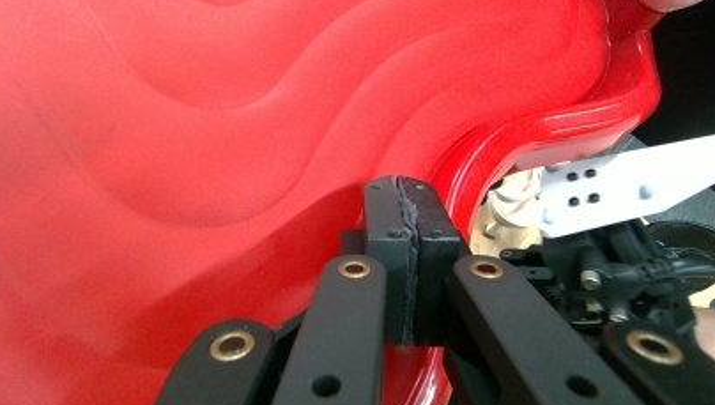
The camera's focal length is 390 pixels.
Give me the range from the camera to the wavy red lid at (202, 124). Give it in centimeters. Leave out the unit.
9.4
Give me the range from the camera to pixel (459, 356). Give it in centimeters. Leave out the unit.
7.3
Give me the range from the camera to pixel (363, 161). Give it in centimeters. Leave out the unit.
10.8
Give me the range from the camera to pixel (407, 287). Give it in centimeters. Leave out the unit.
8.3
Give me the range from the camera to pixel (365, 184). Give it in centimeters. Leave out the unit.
10.1
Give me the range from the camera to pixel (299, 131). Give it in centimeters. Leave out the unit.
10.6
